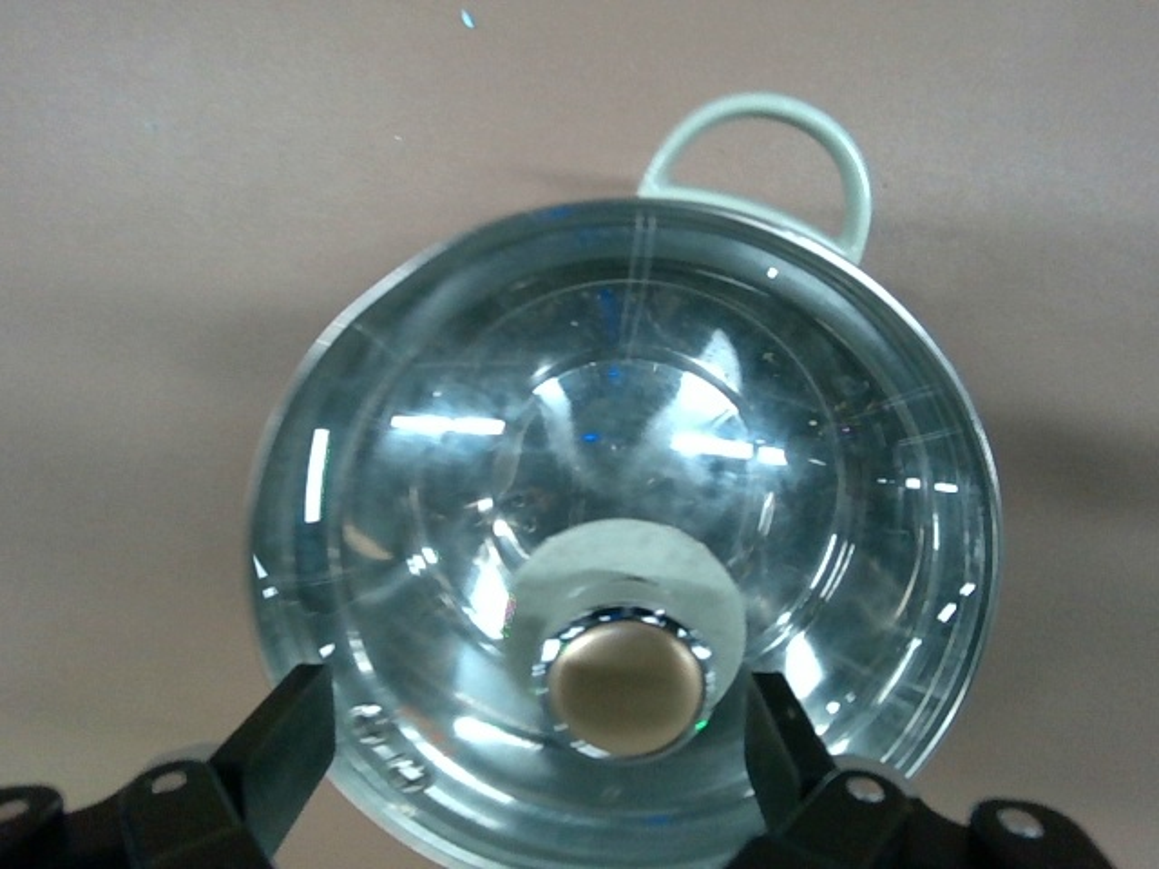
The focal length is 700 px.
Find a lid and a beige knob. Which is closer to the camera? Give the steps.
Lid: at (674, 384), depth ≈ 29.9 cm
Beige knob: at (625, 683), depth ≈ 16.4 cm
Compare the depths: 16.4 < 29.9
Answer: beige knob
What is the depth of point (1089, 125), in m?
0.311
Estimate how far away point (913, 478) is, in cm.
22.9
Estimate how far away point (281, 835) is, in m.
0.123
